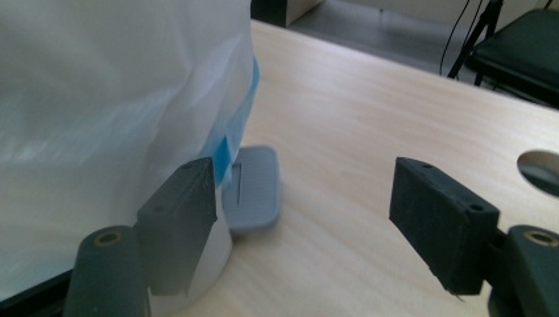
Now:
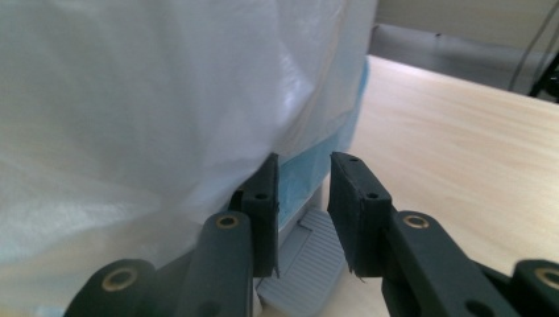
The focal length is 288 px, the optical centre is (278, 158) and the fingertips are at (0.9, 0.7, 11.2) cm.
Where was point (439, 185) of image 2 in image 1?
[338, 161]
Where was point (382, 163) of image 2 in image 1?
[289, 142]
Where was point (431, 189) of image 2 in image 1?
[330, 165]
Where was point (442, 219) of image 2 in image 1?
[335, 194]
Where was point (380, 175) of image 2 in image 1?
[284, 154]
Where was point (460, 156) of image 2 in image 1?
[361, 132]
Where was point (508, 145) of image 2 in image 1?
[404, 120]
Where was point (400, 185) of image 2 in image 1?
[301, 163]
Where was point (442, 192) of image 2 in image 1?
[339, 167]
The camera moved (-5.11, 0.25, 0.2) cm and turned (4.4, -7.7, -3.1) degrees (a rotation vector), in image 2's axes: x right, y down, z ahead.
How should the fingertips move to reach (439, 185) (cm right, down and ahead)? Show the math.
Same point in image 1: (338, 161)
Lens distortion: small
Corrected for the turn = (338, 161) rotated by (-4.4, 7.7, 3.1) degrees = (379, 188)
Parallax in x = 379 − 439 = -60 px
Pixels from centre = 379 − 278 = 101 px
Depth = (focal length × move right − pixels from centre × move ahead) ÷ parallax = (288 × (-5.11) − 101 × 0.2) ÷ (-60) = (-1471.68 − 20.2) ÷ (-60) = -1491.88 ÷ (-60) = 24.9 cm
Right of the camera ≈ 14.1 cm
Down from the camera ≈ 2.4 cm
From the fingertips = (right, down, depth) − fingertips = (14.1, 2.4, 24.9) − (0.9, 0.7, 11.2) = (13.2, 1.7, 13.7) cm
Between the fingers? no
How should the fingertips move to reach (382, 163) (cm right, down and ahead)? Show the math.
Same point in image 1: (289, 142)
Lens distortion: small
Corrected for the turn = (289, 142) rotated by (-4.4, 7.7, 3.1) degrees = (328, 166)
Parallax in x = 328 − 382 = -54 px
Pixels from centre = 328 − 278 = 50 px
Depth = (focal length × move right − pixels from centre × move ahead) ÷ parallax = (288 × (-5.11) − 50 × 0.2) ÷ (-54) = (-1471.68 − 10) ÷ (-54) = -1481.68 ÷ (-54) = 27.4 cm
Right of the camera = (x − centre x) × depth ÷ focal length = (382 − 278) × 27.4 ÷ 288 = 9.9 cm
Down from the camera = (y − centre y) × depth ÷ focal length = (163 − 158) × 27.4 ÷ 288 = 0.5 cm
From the fingertips = (right, down, depth) − fingertips = (9.9, 0.5, 27.4) − (0.9, 0.7, 11.2) = (9.0, -0.2, 16.2) cm
Between the fingers? no
